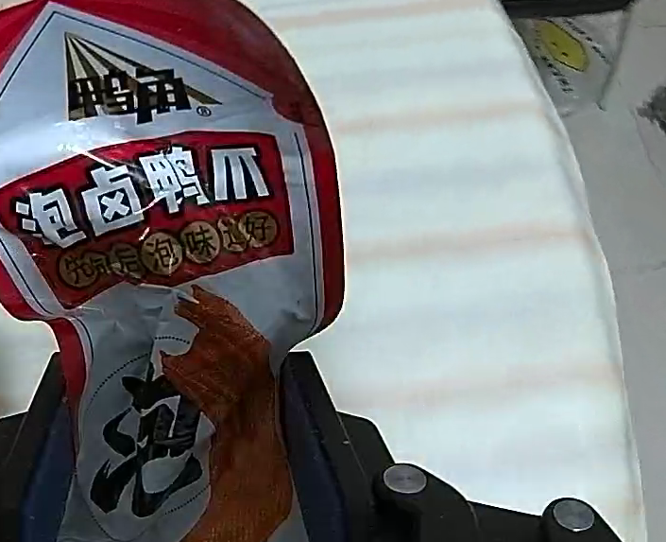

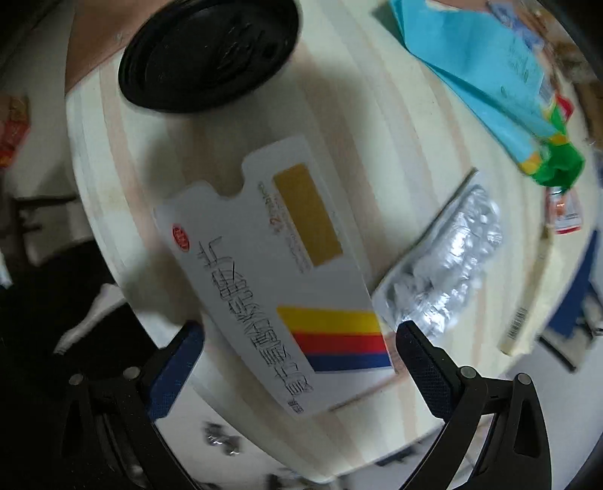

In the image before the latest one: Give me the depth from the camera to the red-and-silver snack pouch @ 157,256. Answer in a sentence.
Relative to the camera, the red-and-silver snack pouch @ 157,256 sits at a depth of 0.104 metres.
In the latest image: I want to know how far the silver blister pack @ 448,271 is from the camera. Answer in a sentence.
The camera's distance to the silver blister pack @ 448,271 comes out to 0.136 metres.
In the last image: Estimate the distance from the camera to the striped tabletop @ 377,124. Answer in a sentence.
Along the camera's viewing axis, the striped tabletop @ 377,124 is 0.107 metres out.
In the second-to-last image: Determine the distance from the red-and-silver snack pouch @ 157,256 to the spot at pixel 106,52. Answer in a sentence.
Going straight from the red-and-silver snack pouch @ 157,256 to the spot at pixel 106,52 covers 0.039 metres.
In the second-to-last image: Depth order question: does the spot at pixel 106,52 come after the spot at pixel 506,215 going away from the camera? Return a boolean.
false
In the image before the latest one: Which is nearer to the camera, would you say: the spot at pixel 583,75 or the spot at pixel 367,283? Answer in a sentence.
Of the spot at pixel 583,75 and the spot at pixel 367,283, the camera is closer to the spot at pixel 367,283.
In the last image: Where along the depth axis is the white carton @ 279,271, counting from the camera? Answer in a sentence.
From where the picture was taken, the white carton @ 279,271 is about 0.123 metres away.
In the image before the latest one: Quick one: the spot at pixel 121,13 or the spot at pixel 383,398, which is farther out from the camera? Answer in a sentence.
Ranking the spot at pixel 383,398 and the spot at pixel 121,13 by depth, the farther comes out as the spot at pixel 383,398.
